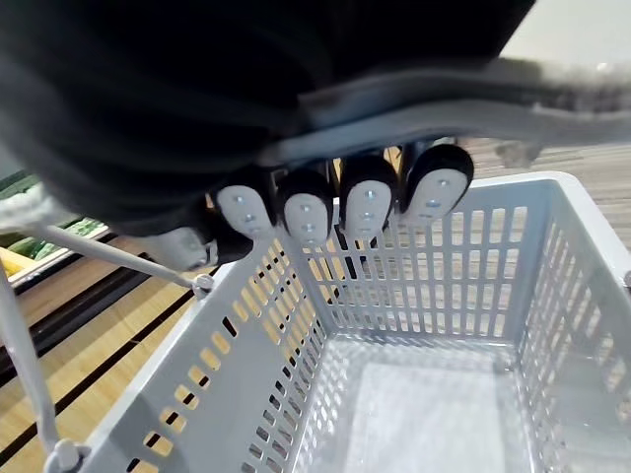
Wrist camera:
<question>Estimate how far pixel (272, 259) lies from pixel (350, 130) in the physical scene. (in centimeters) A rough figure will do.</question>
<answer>26</answer>
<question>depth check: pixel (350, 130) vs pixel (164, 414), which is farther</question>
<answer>pixel (164, 414)</answer>
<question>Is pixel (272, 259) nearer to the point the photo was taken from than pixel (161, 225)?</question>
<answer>No.</answer>
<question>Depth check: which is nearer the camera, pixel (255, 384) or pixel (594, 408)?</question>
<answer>pixel (594, 408)</answer>
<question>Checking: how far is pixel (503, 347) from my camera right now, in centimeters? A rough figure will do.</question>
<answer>31</answer>
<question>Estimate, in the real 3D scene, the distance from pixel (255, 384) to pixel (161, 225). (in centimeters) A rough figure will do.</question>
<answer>22</answer>
